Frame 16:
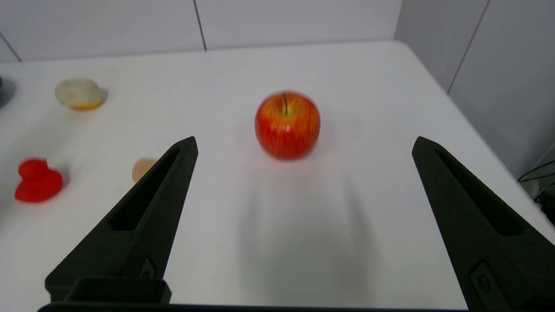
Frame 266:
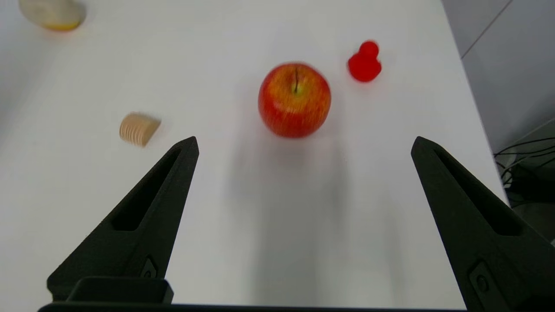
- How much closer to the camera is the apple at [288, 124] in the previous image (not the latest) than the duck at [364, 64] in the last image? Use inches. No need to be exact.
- 2 in
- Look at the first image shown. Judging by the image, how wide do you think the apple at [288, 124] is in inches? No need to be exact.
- Roughly 3 in
